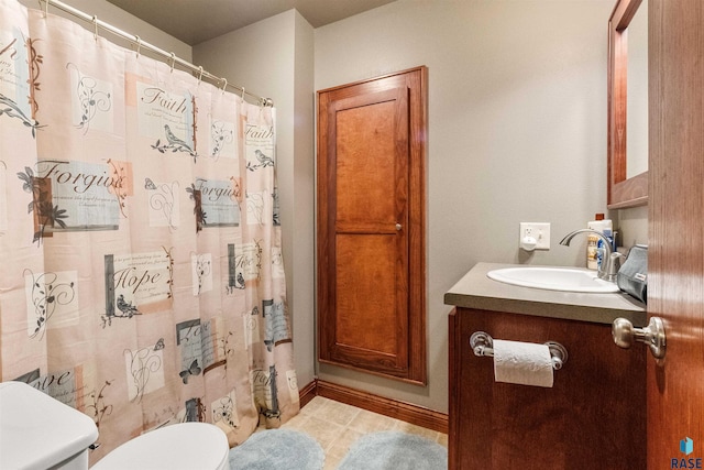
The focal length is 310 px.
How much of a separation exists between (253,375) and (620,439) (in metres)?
1.62

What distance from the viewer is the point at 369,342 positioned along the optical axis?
1.86 m

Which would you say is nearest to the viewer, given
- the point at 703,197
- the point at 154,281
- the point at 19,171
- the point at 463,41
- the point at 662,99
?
the point at 703,197

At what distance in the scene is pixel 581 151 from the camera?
4.68 ft

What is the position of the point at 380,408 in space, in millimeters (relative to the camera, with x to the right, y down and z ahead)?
(166, 1026, 1838)

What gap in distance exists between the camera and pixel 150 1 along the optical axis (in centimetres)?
181

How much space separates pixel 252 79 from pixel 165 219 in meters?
1.17

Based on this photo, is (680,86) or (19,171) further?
(19,171)

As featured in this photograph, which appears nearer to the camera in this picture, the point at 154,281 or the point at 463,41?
the point at 154,281

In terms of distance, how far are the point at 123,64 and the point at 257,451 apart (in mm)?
1789

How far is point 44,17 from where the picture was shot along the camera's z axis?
3.31ft

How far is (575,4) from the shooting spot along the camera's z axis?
56.0 inches

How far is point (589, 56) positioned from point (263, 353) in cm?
220

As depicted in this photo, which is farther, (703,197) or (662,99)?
(662,99)

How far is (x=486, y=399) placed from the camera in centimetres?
91

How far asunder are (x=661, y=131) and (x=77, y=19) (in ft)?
8.20

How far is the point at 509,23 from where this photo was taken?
5.10 feet

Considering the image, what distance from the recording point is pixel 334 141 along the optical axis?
1950mm

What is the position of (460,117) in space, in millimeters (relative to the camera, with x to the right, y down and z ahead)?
(580, -630, 1665)

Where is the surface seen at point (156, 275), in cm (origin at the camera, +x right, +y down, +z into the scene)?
(-82, 17, 131)

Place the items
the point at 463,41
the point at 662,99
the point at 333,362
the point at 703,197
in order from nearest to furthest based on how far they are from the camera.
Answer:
the point at 703,197 → the point at 662,99 → the point at 463,41 → the point at 333,362

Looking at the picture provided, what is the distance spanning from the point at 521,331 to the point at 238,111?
165 cm

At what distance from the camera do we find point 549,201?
1488 millimetres
